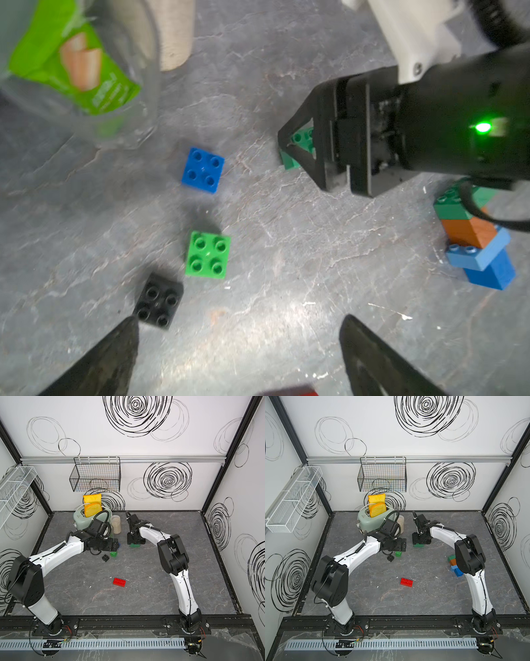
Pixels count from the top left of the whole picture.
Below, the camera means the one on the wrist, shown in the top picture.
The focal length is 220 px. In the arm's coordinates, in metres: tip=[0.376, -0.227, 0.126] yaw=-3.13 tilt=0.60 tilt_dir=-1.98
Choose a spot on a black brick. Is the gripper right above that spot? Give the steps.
Black brick: at (159, 301)
Spot straight below the gripper: (211, 277)
Gap right in the image ≈ -0.038 m
Gap up in the image ≈ -0.020 m
Image right, in the arm's axes = (cos(yaw), sin(yaw)) = (cos(-3.13), sin(-3.13)) = (-1.000, -0.012)
Image up, in the arm's axes = (-sin(yaw), cos(yaw)) = (0.012, -1.000)
Move = gap right · image right + gap up · image up = -0.038 · (-1.000, -0.012) + (-0.020) · (0.012, -1.000) = (0.038, 0.020) m
Target = tip + move = (0.376, -0.227) + (0.038, 0.020) = (0.414, -0.207) m
Length of the move = √(0.038² + 0.020²) = 0.043 m
Lined up (within 0.02 m)? 0.043 ≥ 0.02, so no
